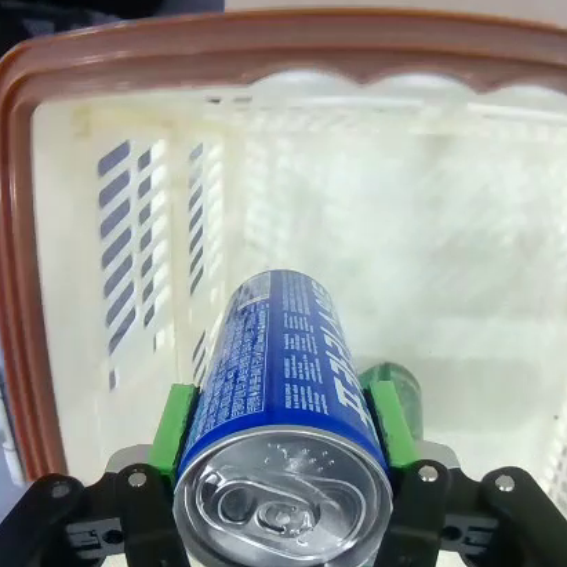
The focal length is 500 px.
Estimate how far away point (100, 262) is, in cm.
17.4
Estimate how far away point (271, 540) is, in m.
0.103
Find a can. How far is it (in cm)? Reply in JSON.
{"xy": [282, 495], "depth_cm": 10.3}
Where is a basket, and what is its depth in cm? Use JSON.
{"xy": [472, 174], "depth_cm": 27.3}
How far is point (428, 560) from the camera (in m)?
0.075
